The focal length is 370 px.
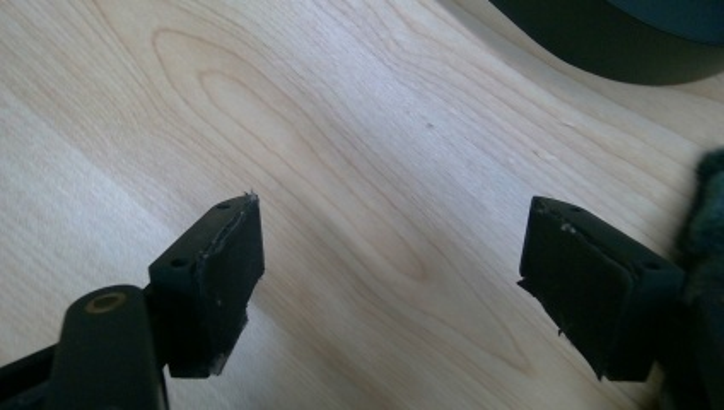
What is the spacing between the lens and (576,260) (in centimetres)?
7.6

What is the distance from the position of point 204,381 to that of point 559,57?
0.550 ft

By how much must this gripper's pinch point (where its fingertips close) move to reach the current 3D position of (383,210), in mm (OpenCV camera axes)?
(-1, -4, 15)

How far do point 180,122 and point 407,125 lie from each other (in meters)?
0.078

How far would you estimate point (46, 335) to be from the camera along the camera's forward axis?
4.51 inches

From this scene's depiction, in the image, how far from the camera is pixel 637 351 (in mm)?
67

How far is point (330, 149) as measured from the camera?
128mm

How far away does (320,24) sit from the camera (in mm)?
132

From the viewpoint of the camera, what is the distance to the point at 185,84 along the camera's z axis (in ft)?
0.414

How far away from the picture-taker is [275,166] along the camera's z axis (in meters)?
0.126

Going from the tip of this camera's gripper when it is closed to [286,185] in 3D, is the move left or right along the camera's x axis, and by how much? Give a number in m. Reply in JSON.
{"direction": "left", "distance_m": 0.034}

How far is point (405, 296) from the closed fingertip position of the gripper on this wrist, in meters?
0.028

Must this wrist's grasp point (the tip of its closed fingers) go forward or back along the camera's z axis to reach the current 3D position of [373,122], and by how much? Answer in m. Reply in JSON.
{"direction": "forward", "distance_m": 0.018}

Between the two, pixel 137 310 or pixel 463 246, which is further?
pixel 463 246

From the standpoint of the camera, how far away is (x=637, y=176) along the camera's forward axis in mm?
137

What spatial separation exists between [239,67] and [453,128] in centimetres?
7.8

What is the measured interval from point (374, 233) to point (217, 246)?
64mm

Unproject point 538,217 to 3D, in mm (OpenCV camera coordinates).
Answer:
(43, 3, 89)

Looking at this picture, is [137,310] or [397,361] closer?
[137,310]

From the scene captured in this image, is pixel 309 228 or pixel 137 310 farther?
pixel 309 228

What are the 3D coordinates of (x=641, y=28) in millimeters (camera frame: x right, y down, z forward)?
(85, -54, 112)

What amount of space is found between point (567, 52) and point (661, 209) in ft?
0.222

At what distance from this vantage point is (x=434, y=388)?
0.404 feet

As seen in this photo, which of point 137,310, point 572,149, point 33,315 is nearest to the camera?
point 137,310

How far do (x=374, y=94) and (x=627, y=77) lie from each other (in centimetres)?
9.4

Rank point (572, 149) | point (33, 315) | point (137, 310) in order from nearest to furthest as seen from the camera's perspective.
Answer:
point (137, 310) → point (33, 315) → point (572, 149)

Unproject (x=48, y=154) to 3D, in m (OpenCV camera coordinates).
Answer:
(-0.102, -0.016, 0.120)
